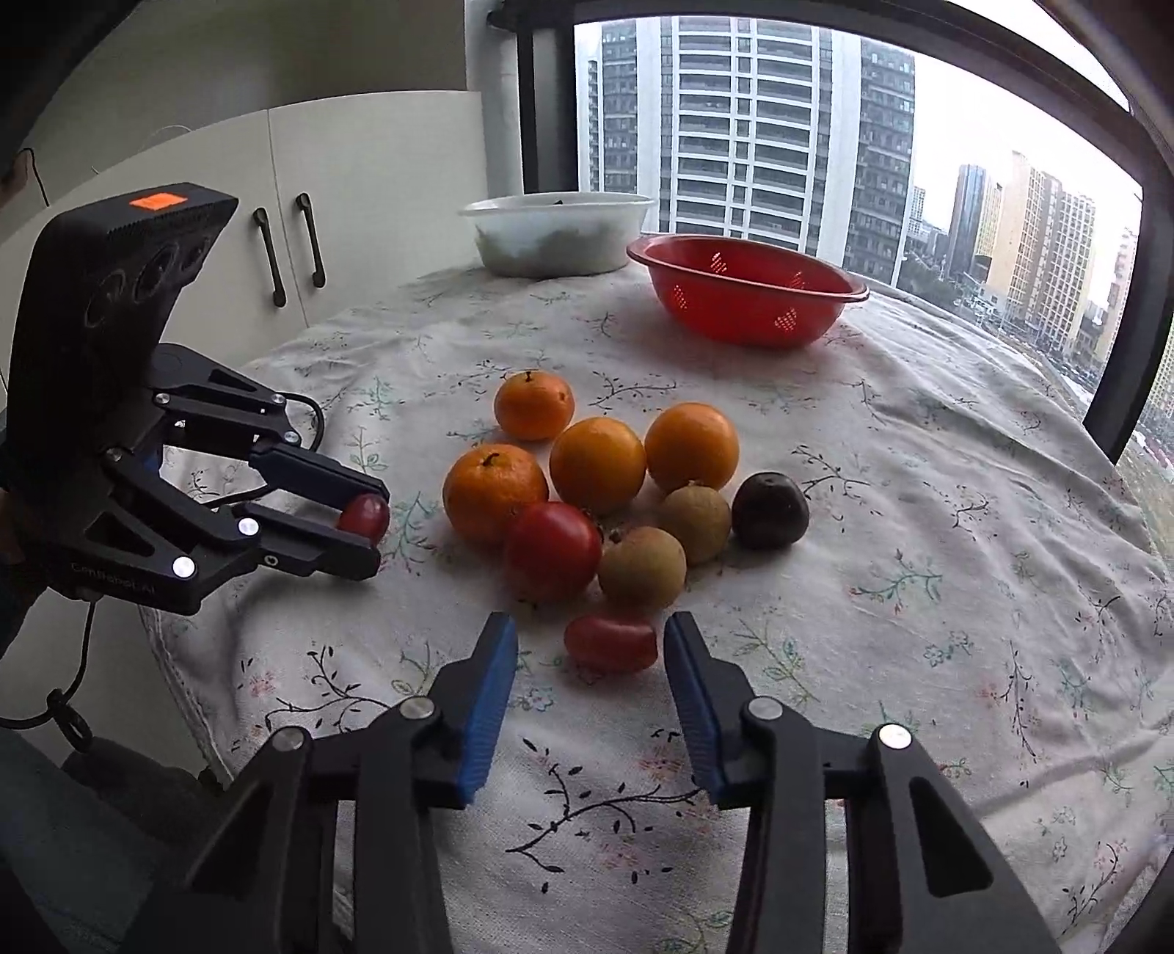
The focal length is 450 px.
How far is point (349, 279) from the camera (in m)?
0.490
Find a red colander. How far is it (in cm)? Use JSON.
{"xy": [731, 289], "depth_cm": 25.1}
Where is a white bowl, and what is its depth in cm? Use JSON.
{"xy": [544, 233], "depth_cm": 38.5}
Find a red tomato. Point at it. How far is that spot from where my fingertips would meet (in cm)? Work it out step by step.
Where the fingertips would meet: at (593, 633), depth ~ 12.9 cm
Red tomato: at (552, 544), depth ~ 13.8 cm
Ahead = object depth - fingertip depth = 13.8 - 12.9 = 0.9 cm
Right of the fingertips ~ -1.3 cm
Down from the fingertips ~ -2.6 cm
Total distance = sqrt(ahead**2 + right**2 + down**2) = sqrt(0.9**2 + (-1.3)**2 + (-2.6)**2) = 3.0 cm
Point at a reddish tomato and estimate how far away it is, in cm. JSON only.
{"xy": [368, 514], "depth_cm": 15.7}
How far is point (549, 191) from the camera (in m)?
0.661
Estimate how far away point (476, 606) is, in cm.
14.9
